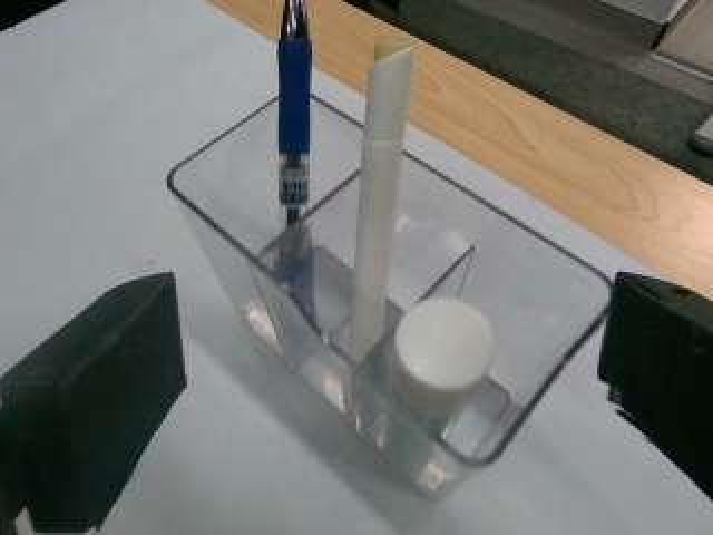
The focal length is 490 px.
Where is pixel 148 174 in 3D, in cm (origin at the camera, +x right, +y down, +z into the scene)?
(-12.8, -5.7, 29.3)

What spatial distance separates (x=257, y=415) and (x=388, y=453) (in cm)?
6.3

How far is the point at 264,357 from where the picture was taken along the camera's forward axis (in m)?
0.229

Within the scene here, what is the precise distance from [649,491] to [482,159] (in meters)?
0.209

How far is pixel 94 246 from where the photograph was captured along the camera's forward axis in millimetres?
265

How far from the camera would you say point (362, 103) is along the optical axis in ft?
1.063

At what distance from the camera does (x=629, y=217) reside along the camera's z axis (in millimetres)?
292

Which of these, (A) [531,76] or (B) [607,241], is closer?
(B) [607,241]

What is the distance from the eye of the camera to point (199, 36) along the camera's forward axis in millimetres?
368

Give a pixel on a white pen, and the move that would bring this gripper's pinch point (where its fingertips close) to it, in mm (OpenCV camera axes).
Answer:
[382, 177], offset (1, -35, 41)

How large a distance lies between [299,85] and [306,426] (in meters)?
0.140

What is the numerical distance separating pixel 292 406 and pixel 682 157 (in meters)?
1.307

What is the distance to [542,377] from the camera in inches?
5.53

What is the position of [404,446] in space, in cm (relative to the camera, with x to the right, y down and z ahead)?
(1.5, 5.7, 15.3)

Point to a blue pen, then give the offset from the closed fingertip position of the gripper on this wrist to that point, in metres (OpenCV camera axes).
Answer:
(292,123), offset (-0.029, -0.057, 0.058)

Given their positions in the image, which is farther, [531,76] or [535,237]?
[531,76]

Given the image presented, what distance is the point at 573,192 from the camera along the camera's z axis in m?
0.305

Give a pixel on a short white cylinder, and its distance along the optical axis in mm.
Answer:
(444,353), 123 mm

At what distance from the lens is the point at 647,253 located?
0.278m

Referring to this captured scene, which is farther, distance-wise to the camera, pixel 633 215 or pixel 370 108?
pixel 633 215

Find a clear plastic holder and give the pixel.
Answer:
[544,290]
